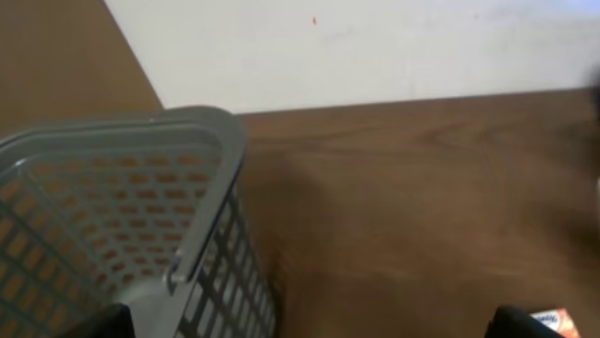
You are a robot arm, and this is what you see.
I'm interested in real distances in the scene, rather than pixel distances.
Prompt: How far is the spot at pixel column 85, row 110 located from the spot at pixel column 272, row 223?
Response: Best guess: 13.6 inches.

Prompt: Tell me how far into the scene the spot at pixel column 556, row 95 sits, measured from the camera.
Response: Roughly 27.4 inches.

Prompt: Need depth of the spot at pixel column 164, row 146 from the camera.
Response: The camera is 16.4 inches from the spot at pixel column 164, row 146.

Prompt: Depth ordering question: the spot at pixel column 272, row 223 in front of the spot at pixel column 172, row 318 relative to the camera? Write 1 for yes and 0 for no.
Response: 0

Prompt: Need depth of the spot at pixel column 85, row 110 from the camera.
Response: Depth: 27.7 inches.

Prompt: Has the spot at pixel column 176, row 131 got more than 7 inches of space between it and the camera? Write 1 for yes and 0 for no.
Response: 1

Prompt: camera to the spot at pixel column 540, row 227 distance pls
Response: About 21.3 inches from the camera.

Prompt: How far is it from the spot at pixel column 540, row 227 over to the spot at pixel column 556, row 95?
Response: Around 10.5 inches.

